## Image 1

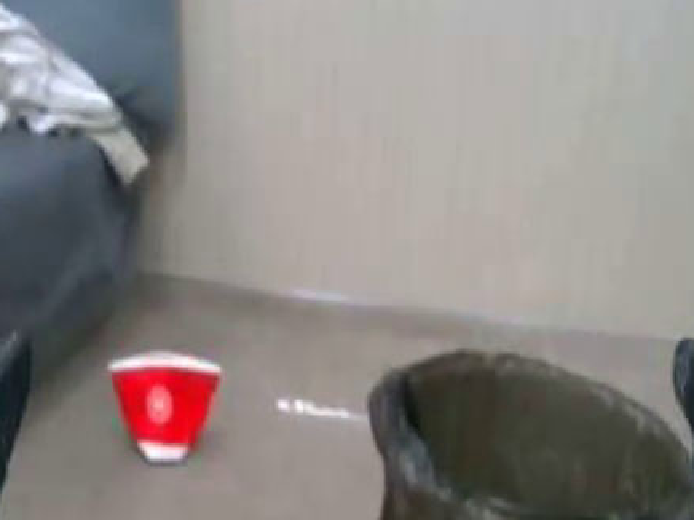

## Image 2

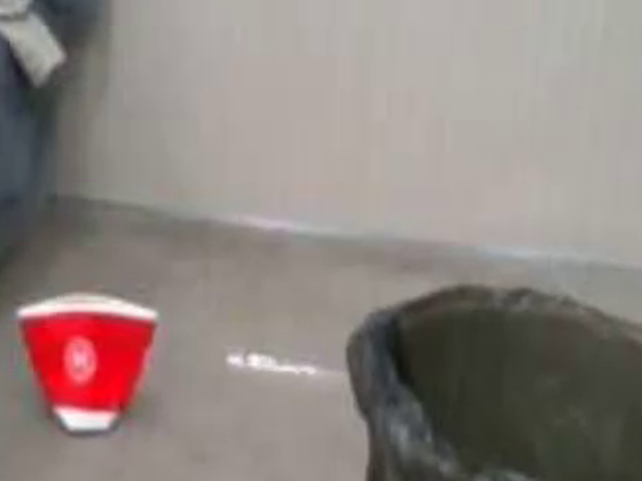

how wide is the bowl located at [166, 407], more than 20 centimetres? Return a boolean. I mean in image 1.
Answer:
False
